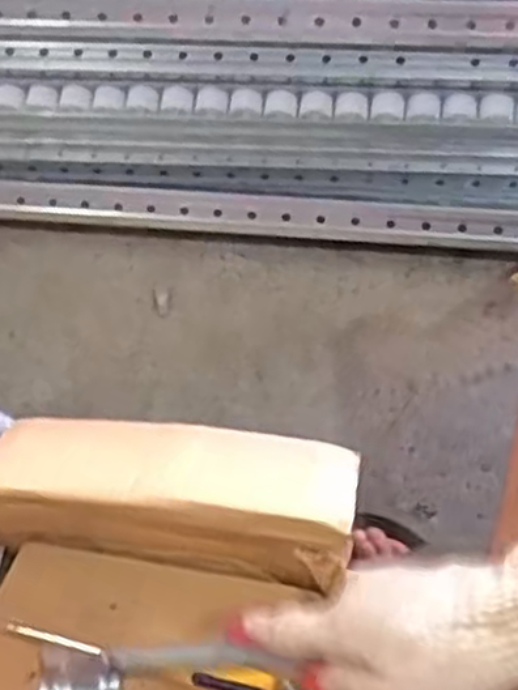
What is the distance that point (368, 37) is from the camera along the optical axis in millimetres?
900

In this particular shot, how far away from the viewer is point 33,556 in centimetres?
72.6

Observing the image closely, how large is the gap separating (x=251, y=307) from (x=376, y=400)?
165 mm

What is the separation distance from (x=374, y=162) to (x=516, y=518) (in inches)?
18.47

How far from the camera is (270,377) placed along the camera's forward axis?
87.7 cm

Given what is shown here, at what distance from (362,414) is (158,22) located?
0.451 m

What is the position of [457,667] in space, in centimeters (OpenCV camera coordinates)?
(9.3, 15.2, 41.7)

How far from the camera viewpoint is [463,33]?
2.884 feet

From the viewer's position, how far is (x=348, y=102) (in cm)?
92.3

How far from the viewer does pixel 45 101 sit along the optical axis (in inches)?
38.33

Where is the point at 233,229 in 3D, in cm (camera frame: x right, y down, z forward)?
(-2.7, -12.2, 96.1)

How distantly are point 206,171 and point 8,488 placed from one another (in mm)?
426

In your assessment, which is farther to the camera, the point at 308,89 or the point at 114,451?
the point at 308,89

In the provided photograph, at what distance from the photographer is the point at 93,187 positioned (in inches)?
38.64

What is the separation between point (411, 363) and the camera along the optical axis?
2.870 feet

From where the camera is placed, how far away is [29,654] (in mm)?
681

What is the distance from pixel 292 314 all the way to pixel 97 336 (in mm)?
200

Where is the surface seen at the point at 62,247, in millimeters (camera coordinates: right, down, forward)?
(-217, -106, 992)

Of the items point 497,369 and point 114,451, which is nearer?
point 114,451

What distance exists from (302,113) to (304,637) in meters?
0.611
